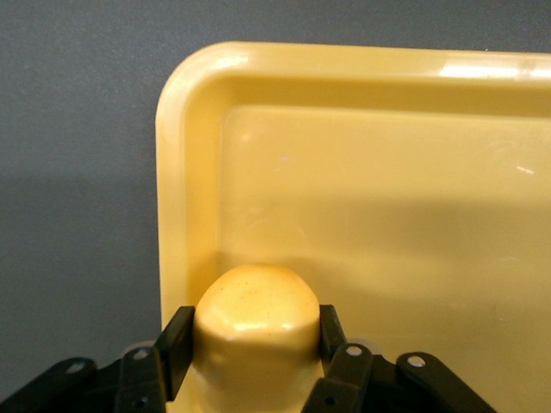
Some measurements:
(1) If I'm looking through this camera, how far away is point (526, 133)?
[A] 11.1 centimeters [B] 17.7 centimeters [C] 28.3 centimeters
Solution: B
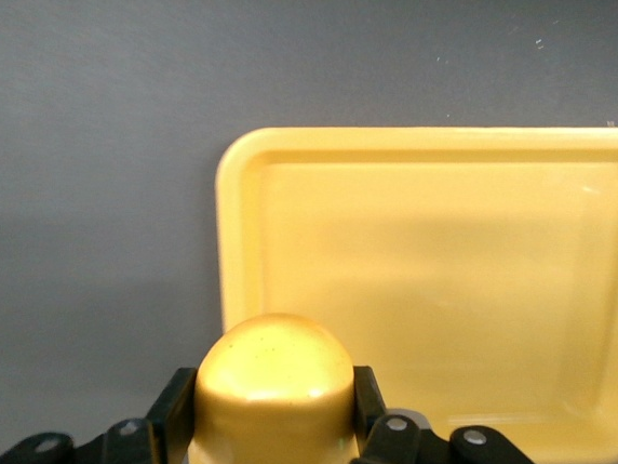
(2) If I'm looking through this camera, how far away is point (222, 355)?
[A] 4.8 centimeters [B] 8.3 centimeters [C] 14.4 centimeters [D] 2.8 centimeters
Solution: C
